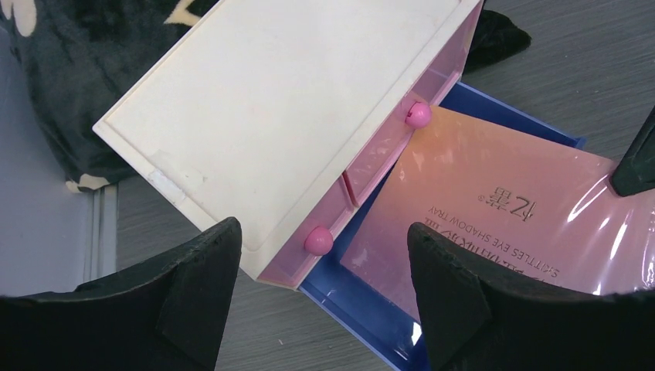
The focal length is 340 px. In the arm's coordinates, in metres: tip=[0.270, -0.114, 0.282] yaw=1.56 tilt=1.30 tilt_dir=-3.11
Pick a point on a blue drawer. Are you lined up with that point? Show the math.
Blue drawer: at (340, 284)
Going straight down, the gripper lands at: (357, 286)
Error right in the image ~ -0.017 m
Error up in the image ~ 0.003 m
Image right, in the arm's axes = (cos(yaw), sin(yaw)) = (cos(1.56), sin(1.56)) = (0.011, 1.000)
Image up, in the arm's axes = (-sin(yaw), cos(yaw)) = (-1.000, 0.011)
Move = error right * image right + error up * image up = -0.017 * (0.011, 1.000) + 0.003 * (-1.000, 0.011) = (-0.003, -0.017) m
Goal = tip + move = (0.270, -0.114) + (-0.003, -0.017) = (0.267, -0.131) m
Length of the move = sqrt((-0.003)**2 + (-0.017)**2) = 0.017 m
Lined up (within 0.02 m)? 0.017 < 0.02, so yes
